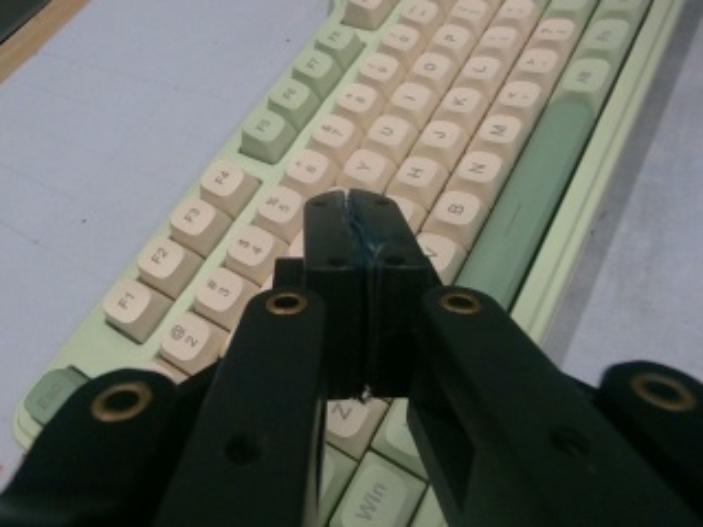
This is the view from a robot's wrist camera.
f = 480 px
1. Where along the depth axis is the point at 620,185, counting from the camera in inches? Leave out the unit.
7.4
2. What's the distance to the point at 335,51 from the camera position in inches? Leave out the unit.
8.1
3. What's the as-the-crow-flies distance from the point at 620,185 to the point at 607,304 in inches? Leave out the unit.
2.0
